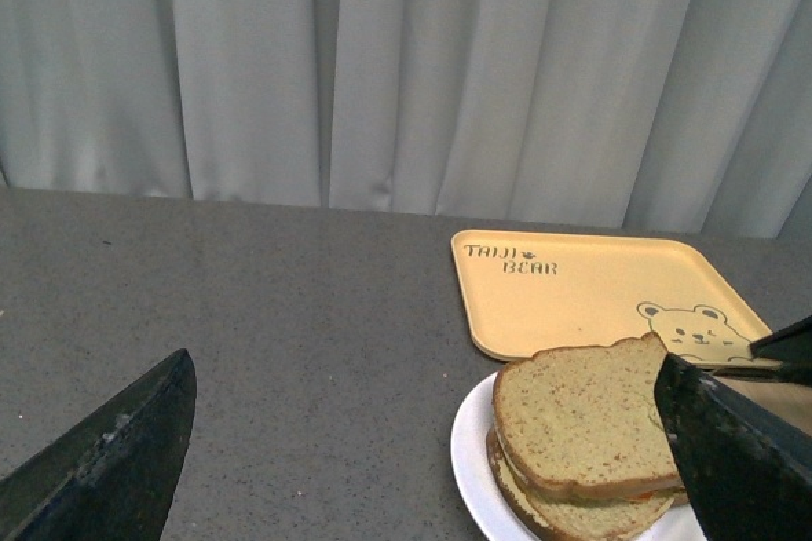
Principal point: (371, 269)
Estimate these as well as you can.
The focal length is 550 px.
**Question:** Give me the position of the sandwich, taking the gripper's closed fingertip point as the reference, in centimetres along the camera axes (x right, y down, z forward).
**Answer:** [12.4, 10.0, 24.4]

